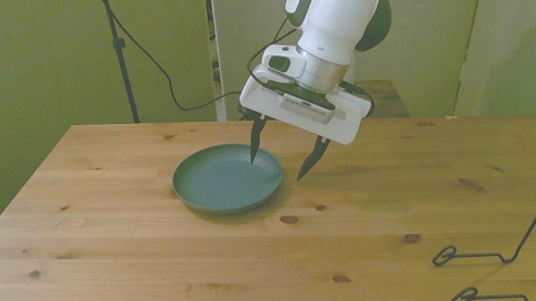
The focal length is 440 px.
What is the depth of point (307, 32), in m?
0.647
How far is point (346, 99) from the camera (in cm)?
68.5
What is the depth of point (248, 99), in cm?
70.6
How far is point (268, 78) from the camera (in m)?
0.685
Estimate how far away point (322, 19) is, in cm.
61.8
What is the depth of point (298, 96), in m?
0.695
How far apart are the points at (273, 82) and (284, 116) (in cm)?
5.9
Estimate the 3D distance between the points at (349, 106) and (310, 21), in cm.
14.5
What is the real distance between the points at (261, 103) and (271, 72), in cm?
5.7
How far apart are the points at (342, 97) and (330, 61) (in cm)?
7.2
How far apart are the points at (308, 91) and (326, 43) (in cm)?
8.1
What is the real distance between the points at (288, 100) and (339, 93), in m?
0.081
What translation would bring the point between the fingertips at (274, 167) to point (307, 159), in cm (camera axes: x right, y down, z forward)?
5.6, -1.4, -2.8
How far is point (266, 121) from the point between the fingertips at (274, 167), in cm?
9.4
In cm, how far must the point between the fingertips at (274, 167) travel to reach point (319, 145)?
9.4
